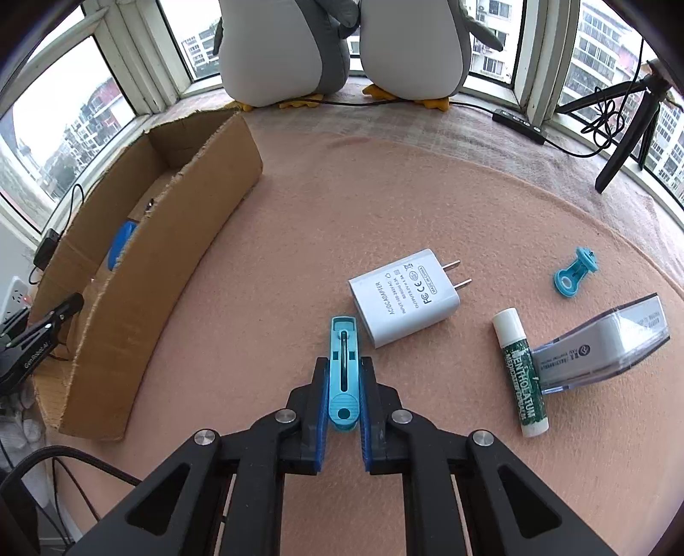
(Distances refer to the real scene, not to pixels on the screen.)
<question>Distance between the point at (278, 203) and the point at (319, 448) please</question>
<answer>0.171 m</answer>
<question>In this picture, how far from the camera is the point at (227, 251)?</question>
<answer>0.175 m</answer>
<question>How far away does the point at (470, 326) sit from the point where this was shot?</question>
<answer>0.136 m</answer>
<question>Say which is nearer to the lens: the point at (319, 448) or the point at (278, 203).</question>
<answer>The point at (319, 448)</answer>
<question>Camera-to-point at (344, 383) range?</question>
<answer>0.109 m</answer>
